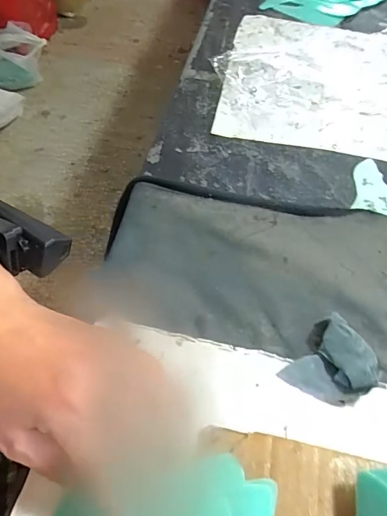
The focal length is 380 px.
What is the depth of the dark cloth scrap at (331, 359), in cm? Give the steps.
Endpoints: (309, 335), (377, 386)
Real size: about 6.6 cm
Apparent size = sqrt((377 - 309)^2 + (386 - 335)^2) = 85 px
Distance = focal length * real size / apparent size = 380 * 6.6 / 85 = 29.5 cm
